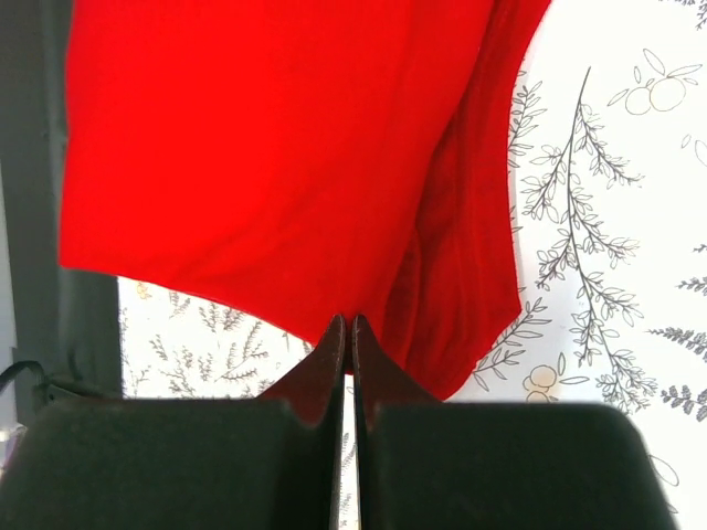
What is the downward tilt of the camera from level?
63°
